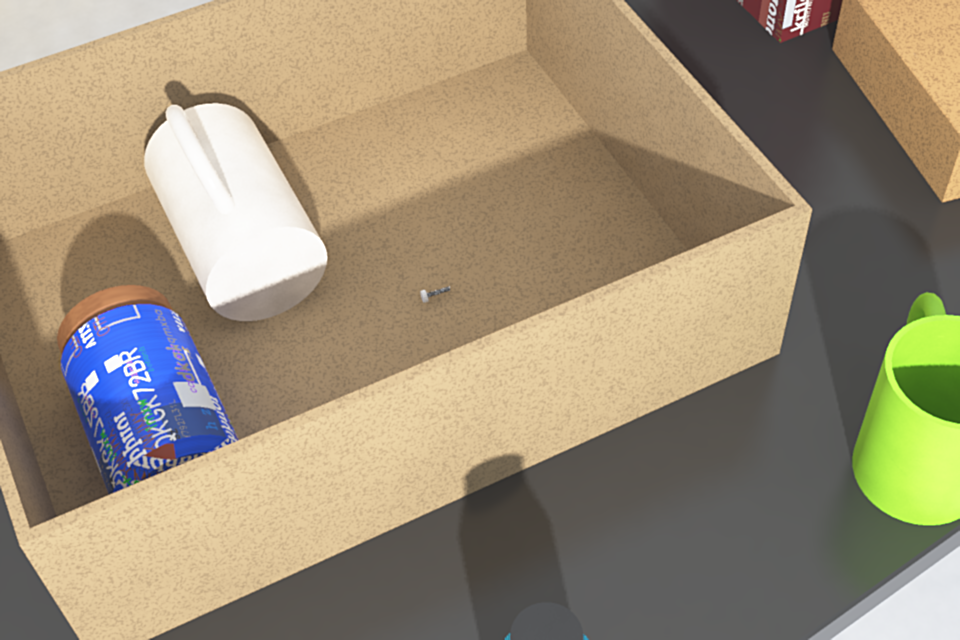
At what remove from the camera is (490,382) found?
25.36 inches

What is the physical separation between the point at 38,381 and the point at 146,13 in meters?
1.556

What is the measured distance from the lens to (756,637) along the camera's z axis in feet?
2.152

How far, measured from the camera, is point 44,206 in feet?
2.714

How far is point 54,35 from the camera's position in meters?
2.171

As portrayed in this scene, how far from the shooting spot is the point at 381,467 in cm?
65.4

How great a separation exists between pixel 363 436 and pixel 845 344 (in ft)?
0.973

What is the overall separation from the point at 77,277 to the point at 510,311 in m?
0.262

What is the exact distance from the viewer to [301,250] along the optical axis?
758mm

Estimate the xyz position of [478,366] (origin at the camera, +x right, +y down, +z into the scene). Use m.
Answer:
(-0.001, 0.022, 0.629)

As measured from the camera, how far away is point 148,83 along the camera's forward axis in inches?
31.39

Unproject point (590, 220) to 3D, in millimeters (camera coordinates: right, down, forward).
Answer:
(68, -61, 824)

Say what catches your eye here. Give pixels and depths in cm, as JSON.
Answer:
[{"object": "jar", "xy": [139, 385], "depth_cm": 67.4}]

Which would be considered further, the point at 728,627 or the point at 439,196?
the point at 439,196

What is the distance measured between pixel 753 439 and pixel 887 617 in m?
0.873

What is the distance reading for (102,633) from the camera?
2.116 ft

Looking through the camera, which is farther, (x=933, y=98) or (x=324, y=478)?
(x=933, y=98)

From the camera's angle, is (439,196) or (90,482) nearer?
(90,482)
